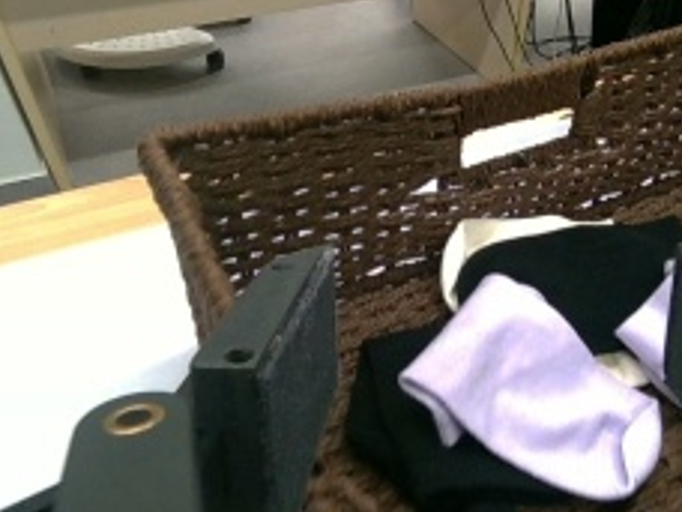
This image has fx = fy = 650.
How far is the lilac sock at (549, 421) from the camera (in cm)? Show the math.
Real size ≈ 10.0 cm
Endpoints: (448, 328), (626, 492)
Size in pixels = √((626 − 448)² + (492 − 328)²) = 242 px
Distance from the camera = focal length × real size / size in pixels = 650 × 10.0 / 242 = 26.9 cm
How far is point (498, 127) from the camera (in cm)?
34.6
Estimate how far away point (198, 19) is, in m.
1.361
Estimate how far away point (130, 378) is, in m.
0.318
